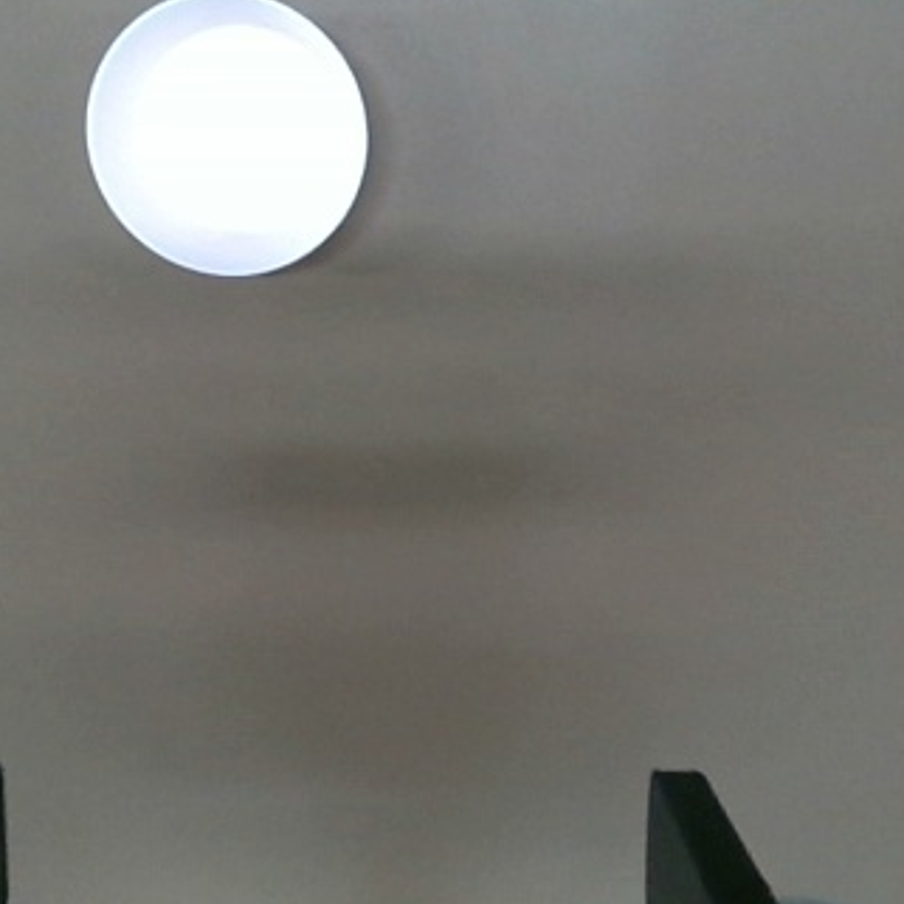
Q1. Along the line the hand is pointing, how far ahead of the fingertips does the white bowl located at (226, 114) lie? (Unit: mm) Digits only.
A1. 341

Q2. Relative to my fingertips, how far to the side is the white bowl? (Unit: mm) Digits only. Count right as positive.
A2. -68

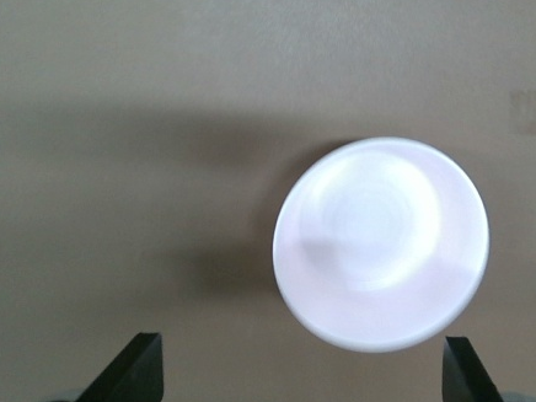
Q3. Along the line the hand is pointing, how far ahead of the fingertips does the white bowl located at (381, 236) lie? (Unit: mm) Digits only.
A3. 126

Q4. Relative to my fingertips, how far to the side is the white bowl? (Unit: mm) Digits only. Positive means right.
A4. +39

